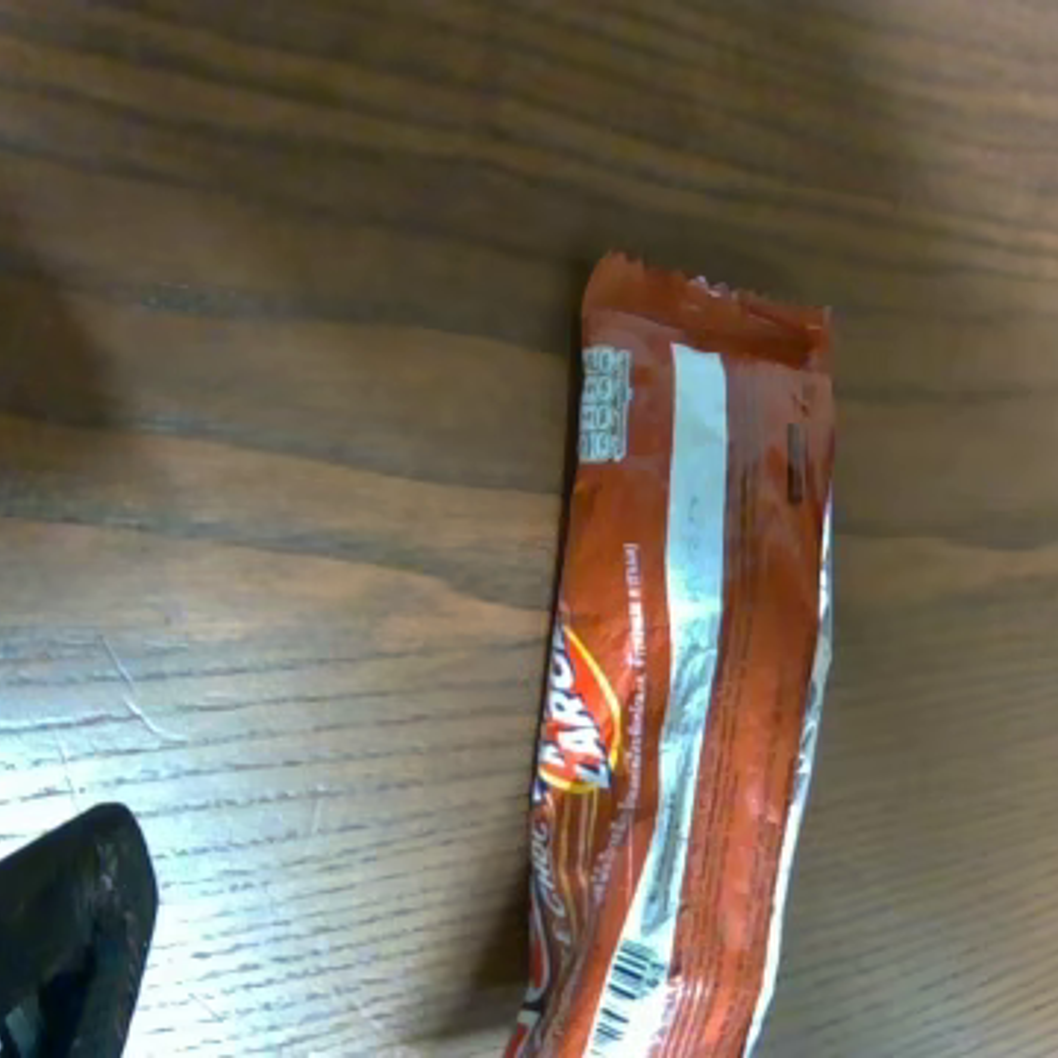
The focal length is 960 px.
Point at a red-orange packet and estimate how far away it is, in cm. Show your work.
Pixel: (692, 627)
Edge pixels: (555, 655), (821, 683)
Size in pixels = sqrt((821 - 555)^2 + (683 - 655)^2) = 267 px
Real size: about 4.6 cm
Distance from the camera = focal length * real size / size in pixels = 960 * 4.6 / 267 = 16.5 cm
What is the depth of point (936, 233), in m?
0.21
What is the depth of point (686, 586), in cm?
15.3
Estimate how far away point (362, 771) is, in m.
0.16
